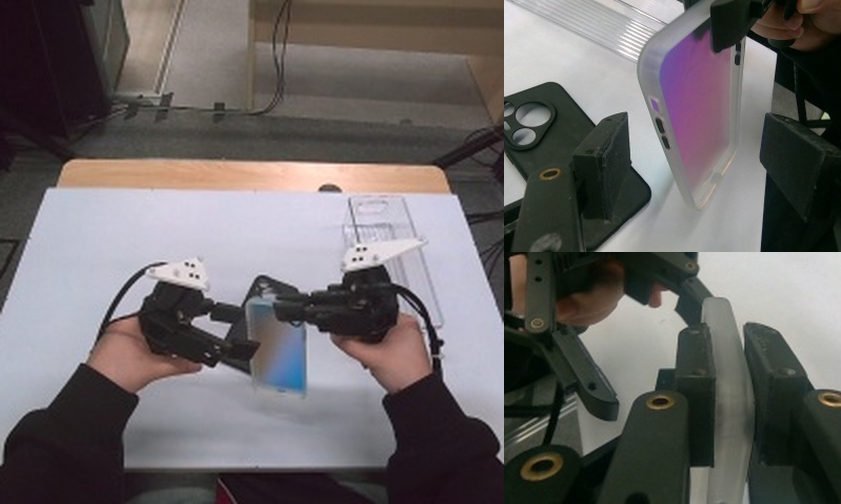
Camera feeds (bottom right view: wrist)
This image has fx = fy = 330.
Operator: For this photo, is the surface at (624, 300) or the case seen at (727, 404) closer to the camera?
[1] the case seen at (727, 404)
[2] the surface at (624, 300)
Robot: 1
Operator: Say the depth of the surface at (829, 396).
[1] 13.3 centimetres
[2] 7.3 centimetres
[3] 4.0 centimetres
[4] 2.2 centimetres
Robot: 2
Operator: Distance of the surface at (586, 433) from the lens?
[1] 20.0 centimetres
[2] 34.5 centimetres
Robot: 2
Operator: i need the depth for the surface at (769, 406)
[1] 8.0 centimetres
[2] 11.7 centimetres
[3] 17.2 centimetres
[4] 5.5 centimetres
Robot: 1
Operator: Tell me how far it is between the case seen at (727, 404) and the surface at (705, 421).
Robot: 0.9 centimetres.
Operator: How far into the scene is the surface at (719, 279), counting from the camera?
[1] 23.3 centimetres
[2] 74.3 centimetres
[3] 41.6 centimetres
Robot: 3
